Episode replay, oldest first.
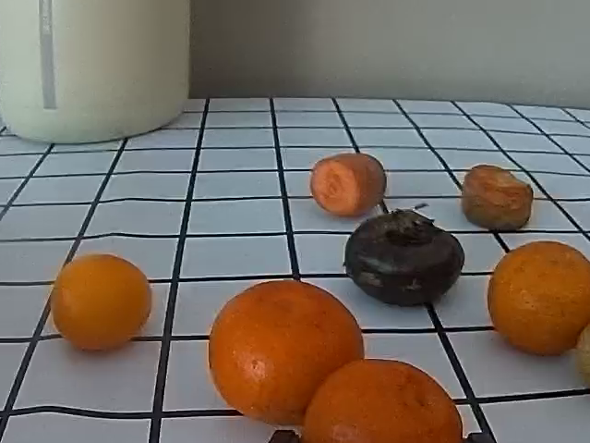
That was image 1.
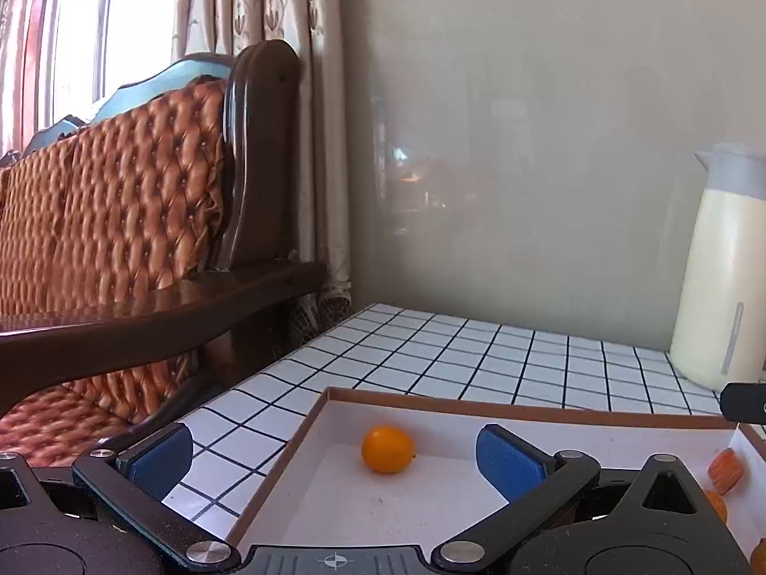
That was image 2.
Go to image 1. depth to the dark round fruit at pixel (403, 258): 247 millimetres.
